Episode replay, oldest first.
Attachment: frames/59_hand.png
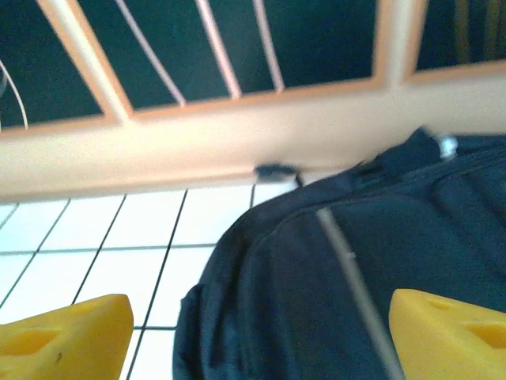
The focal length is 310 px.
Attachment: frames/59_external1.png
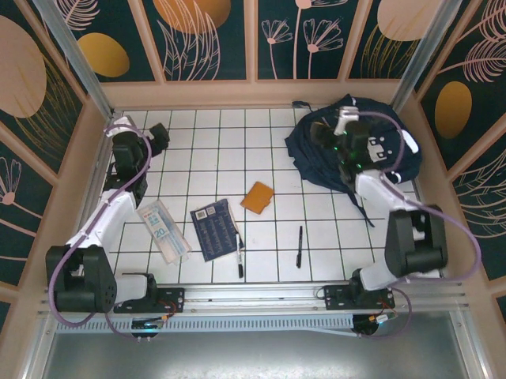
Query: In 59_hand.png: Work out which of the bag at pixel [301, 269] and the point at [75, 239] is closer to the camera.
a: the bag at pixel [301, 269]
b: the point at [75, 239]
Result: a
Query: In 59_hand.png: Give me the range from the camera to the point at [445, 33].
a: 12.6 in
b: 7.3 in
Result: a
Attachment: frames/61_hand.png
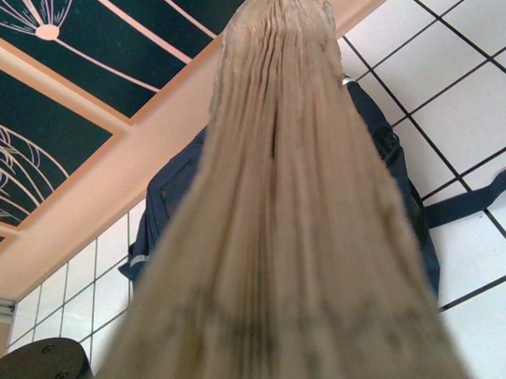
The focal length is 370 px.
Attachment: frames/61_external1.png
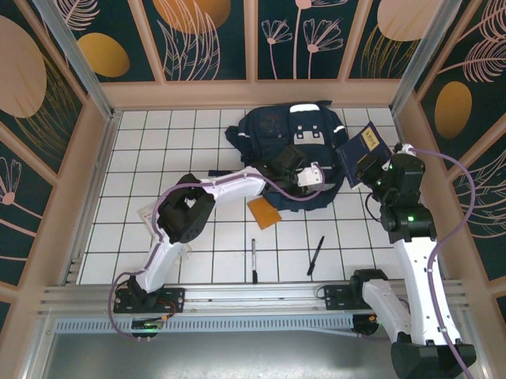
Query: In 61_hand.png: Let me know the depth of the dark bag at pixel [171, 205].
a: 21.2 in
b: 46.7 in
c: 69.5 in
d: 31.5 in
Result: a
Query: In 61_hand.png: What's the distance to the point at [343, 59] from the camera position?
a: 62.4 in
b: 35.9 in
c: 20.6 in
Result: c
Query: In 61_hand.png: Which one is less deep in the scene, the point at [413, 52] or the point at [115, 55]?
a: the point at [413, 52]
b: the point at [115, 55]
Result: a
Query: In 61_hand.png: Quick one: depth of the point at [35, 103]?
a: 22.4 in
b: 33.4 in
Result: a
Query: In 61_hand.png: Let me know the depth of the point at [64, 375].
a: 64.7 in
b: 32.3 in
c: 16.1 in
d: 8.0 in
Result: d
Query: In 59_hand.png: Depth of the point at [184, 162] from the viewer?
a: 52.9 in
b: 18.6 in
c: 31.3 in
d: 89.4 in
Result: b
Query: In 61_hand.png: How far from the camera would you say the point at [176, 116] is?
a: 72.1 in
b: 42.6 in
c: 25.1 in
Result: c
